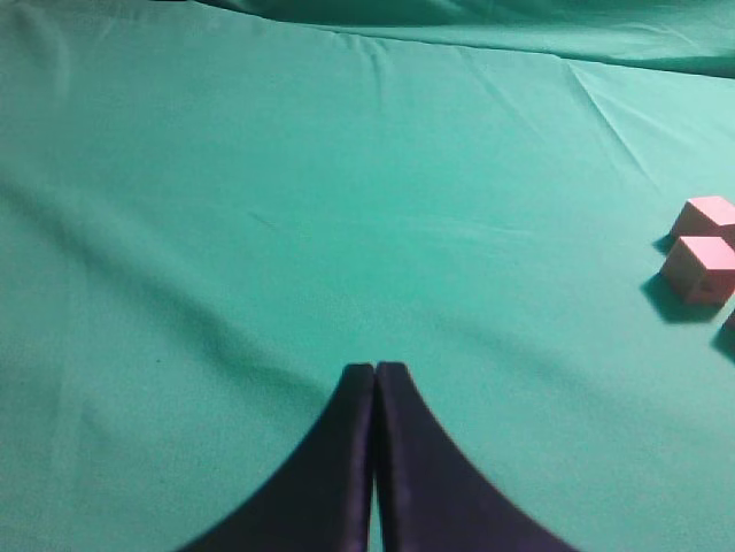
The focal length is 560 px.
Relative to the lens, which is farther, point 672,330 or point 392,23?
point 392,23

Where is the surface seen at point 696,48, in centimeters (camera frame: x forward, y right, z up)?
(44.5, 25.7, 16.3)

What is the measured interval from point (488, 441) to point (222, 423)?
9.0 cm

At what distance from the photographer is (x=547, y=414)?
20.1 cm

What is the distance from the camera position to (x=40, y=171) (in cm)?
27.9

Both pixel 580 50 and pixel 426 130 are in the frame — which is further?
pixel 580 50

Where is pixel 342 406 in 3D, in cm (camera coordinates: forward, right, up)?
(9.6, -0.4, -2.5)

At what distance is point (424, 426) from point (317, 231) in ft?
0.594

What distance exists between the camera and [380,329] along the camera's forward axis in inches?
8.79

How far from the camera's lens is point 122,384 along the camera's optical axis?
197 millimetres

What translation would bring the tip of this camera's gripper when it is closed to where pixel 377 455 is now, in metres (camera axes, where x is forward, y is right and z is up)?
(-0.022, -0.001, -0.003)

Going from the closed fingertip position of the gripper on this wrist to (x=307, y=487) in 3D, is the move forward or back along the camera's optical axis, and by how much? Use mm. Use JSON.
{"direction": "back", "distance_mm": 47}

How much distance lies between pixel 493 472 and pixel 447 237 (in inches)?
4.58

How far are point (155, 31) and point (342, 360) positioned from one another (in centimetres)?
32.4

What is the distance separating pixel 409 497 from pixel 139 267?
0.196m

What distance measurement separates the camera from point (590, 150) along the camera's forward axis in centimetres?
34.0

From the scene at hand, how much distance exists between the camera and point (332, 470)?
0.078m

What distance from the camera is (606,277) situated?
257mm

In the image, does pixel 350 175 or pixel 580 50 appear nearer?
pixel 350 175

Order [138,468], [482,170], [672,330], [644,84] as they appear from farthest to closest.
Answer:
[644,84]
[482,170]
[672,330]
[138,468]

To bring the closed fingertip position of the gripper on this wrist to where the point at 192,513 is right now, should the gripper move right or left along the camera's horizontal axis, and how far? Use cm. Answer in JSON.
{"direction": "left", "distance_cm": 5.4}

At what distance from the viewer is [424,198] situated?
0.955 feet

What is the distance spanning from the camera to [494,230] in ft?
0.905

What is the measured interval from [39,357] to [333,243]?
0.403 feet

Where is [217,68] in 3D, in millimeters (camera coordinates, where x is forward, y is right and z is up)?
(381, -101, 127)

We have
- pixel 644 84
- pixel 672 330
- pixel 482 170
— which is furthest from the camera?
pixel 644 84

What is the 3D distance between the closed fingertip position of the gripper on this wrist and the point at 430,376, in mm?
91
